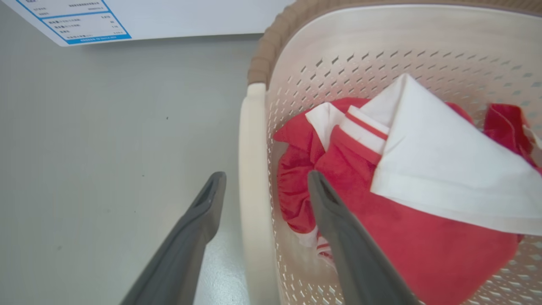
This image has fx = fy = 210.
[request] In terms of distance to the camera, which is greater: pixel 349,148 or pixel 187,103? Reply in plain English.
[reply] Farther: pixel 187,103
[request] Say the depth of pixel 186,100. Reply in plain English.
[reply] Approximately 23.7 cm.
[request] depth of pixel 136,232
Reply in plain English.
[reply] About 21.5 cm.
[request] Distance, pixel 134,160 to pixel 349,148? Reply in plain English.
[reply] Estimated: 22.2 cm.
